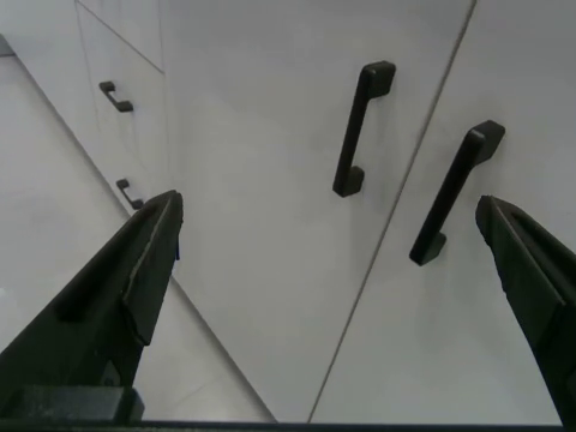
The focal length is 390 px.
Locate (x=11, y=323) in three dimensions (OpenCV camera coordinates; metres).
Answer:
(-0.580, 0.225, 0.836)

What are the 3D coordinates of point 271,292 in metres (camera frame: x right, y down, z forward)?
(-0.020, 0.096, 0.497)

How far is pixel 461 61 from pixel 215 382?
0.754 meters

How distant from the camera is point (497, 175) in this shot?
0.224 metres

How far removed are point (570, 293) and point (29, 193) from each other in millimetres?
1320

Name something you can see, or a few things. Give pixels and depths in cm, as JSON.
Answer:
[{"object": "door handles", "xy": [354, 125], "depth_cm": 27.0}]

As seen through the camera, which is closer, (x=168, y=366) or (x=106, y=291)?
(x=106, y=291)

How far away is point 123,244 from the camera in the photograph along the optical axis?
0.099 m

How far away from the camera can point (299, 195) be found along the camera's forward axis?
1.255ft

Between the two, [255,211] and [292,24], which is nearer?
[292,24]

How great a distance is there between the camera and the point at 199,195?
577 millimetres

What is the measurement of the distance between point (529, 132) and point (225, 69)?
0.310 m

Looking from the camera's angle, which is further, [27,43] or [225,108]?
[27,43]

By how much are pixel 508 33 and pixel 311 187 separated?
20.4cm

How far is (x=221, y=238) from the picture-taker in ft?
1.855

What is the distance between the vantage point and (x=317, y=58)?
30.5 cm

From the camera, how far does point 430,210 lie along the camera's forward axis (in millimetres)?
247

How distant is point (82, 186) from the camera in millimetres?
1183
